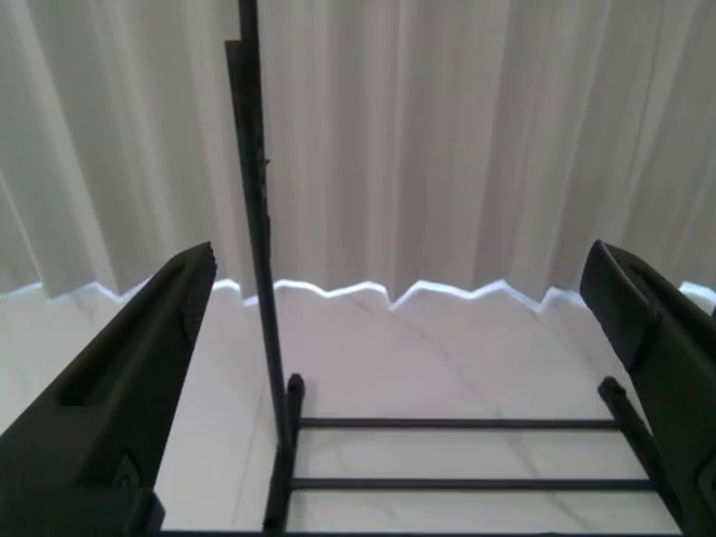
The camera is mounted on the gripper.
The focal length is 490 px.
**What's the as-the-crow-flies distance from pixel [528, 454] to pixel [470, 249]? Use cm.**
59.0 cm.

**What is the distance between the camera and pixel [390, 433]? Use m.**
1.004 m.

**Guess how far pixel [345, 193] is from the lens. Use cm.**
129.6 cm.

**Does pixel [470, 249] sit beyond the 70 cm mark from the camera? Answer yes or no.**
Yes.

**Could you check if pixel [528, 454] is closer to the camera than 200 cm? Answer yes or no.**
Yes.

